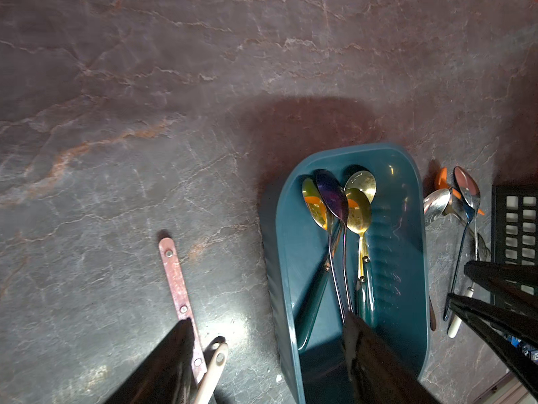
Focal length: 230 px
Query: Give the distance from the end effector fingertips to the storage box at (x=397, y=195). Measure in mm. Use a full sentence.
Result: Measured at the fingertips, my distance to the storage box at (x=397, y=195) is 215 mm.
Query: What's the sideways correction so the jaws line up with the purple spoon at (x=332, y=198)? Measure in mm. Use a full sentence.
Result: The horizontal offset in the image from the tool tip to the purple spoon at (x=332, y=198) is 66 mm right.
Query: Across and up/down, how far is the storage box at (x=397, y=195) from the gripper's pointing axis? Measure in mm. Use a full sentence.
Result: To center the storage box at (x=397, y=195) on the tool axis, the gripper moves 140 mm right and 20 mm down.
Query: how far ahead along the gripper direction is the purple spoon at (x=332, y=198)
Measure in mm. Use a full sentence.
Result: For the fingertips to be even with the purple spoon at (x=332, y=198), the arm must advance 152 mm.
